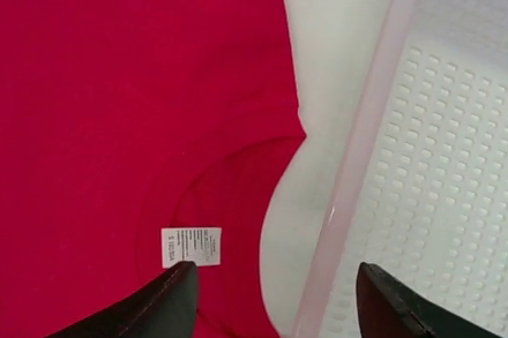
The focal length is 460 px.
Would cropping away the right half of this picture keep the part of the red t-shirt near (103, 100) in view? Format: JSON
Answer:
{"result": "yes"}
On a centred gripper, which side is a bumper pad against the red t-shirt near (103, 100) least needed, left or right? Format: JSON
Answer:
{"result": "right"}
